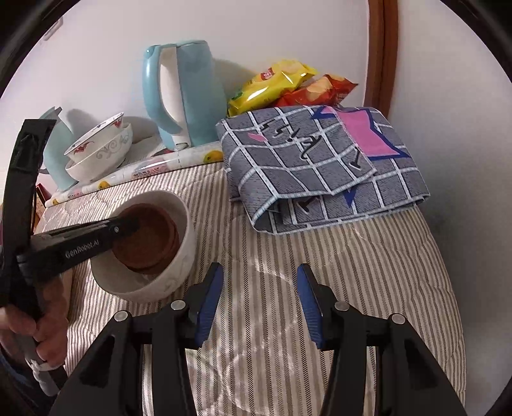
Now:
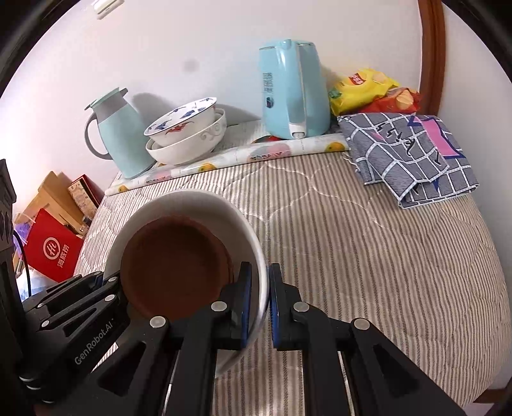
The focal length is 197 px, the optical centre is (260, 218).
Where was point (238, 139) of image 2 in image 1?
[143, 152]
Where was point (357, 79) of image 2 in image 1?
[268, 73]
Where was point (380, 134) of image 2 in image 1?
[264, 134]
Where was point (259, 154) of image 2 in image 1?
[140, 171]
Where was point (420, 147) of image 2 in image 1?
[329, 145]
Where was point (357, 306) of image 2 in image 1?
hidden
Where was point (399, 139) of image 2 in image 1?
[293, 138]
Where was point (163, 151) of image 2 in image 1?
[72, 170]
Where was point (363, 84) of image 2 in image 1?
[271, 79]
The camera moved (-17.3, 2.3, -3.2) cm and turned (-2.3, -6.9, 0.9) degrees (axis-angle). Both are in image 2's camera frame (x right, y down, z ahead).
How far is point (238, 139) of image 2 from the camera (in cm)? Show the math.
In image 1: (143, 152)
Lens distortion: too large to triangulate
Depth ≈ 43.0 cm
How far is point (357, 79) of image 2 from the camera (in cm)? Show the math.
In image 1: (268, 73)
Lens distortion: too large to triangulate
Depth ≈ 32.3 cm
